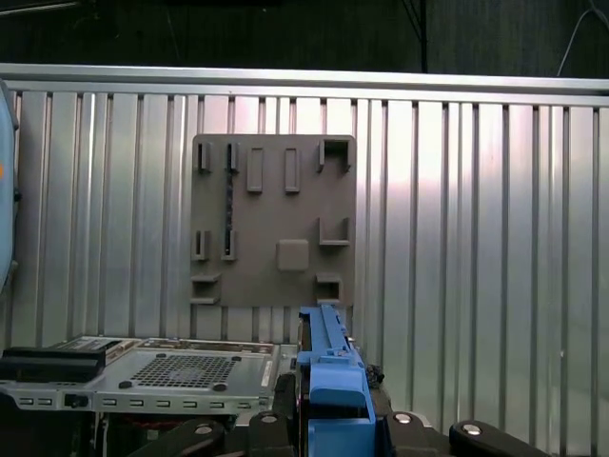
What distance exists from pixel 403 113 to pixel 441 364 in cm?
32.5

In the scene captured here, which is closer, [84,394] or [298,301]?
[84,394]

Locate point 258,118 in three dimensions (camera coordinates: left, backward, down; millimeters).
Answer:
(59, -482, -146)

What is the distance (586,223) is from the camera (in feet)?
1.582

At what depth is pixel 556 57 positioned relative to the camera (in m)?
1.304

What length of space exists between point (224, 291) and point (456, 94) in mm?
390

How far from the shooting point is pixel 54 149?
0.479m

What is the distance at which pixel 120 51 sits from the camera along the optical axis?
129.3 cm

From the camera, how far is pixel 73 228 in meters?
0.480

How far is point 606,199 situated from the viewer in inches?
19.01

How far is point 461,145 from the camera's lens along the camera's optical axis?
0.485 metres

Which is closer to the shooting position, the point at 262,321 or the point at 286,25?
the point at 262,321

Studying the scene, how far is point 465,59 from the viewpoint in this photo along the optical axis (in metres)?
1.293

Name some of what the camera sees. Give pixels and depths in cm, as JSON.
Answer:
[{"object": "grey fixture plate", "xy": [275, 224], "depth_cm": 46.9}]

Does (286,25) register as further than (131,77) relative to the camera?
Yes

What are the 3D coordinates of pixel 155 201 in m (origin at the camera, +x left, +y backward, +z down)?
(0.190, -0.479, -0.040)

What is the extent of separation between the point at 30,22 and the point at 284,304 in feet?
4.881

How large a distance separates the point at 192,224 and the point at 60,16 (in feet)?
4.333
